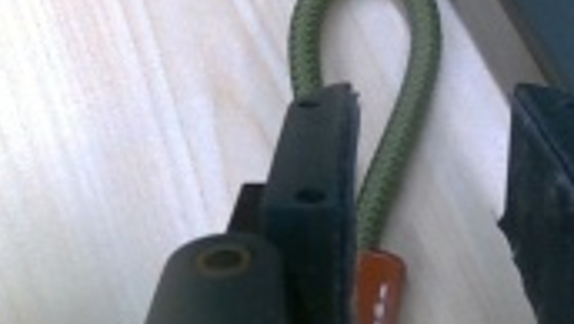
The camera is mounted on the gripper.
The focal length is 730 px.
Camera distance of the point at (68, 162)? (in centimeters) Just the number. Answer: 18.0
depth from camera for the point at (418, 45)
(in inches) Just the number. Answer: 6.1
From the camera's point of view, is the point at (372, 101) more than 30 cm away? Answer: No
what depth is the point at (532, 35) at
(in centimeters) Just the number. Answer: 15.0
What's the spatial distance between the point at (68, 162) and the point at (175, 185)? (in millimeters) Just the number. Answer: 28
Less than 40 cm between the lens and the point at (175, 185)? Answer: Yes
